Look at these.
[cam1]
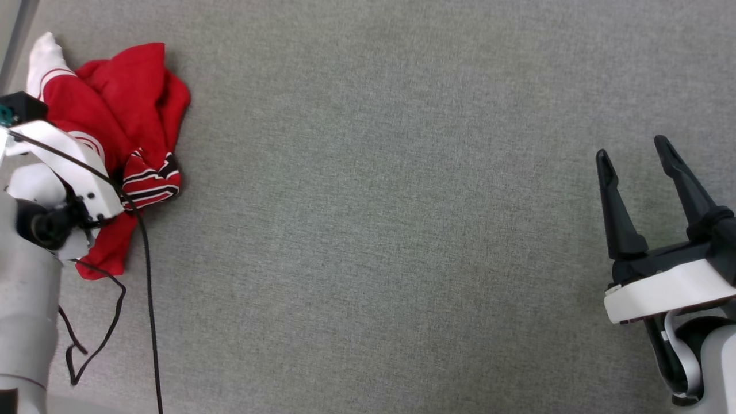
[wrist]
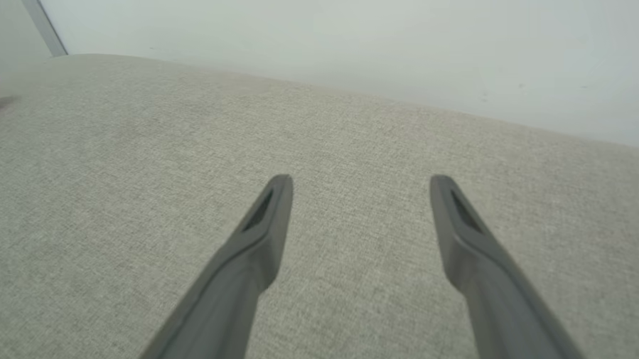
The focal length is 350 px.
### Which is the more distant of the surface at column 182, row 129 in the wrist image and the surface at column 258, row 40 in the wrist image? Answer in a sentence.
Of the surface at column 182, row 129 in the wrist image and the surface at column 258, row 40 in the wrist image, the one with the larger depth is the surface at column 258, row 40 in the wrist image.

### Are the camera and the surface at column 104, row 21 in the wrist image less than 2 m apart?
yes

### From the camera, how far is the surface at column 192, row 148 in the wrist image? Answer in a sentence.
The camera sees the surface at column 192, row 148 in the wrist image at a depth of 0.272 m.

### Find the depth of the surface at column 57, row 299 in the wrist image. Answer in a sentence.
From the look of it, the surface at column 57, row 299 in the wrist image is 0.184 m from the camera.

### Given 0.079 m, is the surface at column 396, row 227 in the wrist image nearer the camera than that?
no

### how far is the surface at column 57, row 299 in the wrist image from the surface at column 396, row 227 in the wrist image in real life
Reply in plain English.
Straight-line distance, the surface at column 396, row 227 in the wrist image to the surface at column 57, row 299 in the wrist image: 0.176 m.

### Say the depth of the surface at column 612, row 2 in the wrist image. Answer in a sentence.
Measured from the camera, the surface at column 612, row 2 in the wrist image is 0.301 m away.

